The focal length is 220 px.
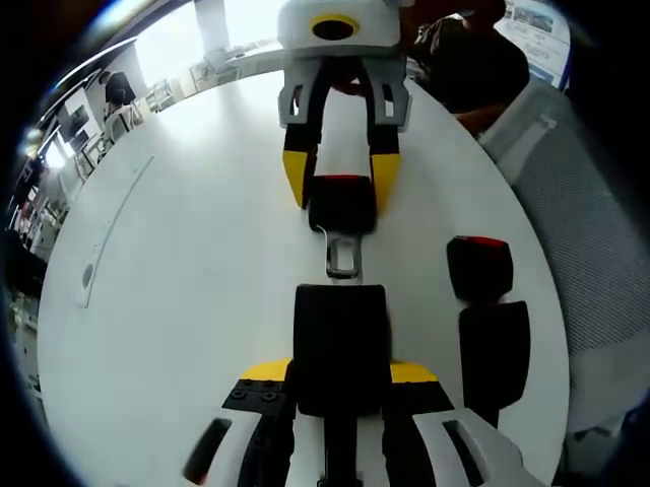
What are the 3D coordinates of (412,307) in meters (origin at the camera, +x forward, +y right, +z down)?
(0.138, 0.054, 0.034)

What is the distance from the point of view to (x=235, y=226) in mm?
171

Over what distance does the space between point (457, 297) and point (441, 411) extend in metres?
0.105

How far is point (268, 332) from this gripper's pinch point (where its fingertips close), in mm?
50

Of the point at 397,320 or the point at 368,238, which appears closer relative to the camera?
the point at 397,320

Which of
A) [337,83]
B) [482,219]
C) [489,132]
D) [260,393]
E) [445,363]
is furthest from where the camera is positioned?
[489,132]

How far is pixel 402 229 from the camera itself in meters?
0.166

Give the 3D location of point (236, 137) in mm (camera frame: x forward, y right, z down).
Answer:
(245, -137, -170)

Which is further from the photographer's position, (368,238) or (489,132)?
(489,132)

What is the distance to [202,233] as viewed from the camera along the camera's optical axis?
6.66 inches

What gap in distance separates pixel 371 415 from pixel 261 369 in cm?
7.5

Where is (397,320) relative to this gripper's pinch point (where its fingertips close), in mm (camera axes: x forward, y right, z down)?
(19, 39, -18)

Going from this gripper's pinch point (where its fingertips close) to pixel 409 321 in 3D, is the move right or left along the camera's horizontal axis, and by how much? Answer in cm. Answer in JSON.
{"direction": "right", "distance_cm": 4.7}

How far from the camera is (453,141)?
23.8cm

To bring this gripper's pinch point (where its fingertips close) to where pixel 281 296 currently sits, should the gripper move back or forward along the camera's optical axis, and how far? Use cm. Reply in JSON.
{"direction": "forward", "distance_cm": 2.8}

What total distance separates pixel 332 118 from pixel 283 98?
148 mm

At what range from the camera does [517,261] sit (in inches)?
5.97

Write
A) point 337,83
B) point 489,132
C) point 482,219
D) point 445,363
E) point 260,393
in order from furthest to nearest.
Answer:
point 489,132, point 482,219, point 337,83, point 445,363, point 260,393

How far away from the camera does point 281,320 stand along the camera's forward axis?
0.136 meters

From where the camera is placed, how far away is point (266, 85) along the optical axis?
1.226ft

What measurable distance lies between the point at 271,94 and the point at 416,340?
469 mm

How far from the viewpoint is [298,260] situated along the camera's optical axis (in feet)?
0.510

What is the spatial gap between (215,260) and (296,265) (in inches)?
2.71

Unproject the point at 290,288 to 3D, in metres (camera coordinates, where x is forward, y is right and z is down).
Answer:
(0.146, -0.029, 0.021)

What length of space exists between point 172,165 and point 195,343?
0.867ft

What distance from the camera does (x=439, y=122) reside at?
265mm
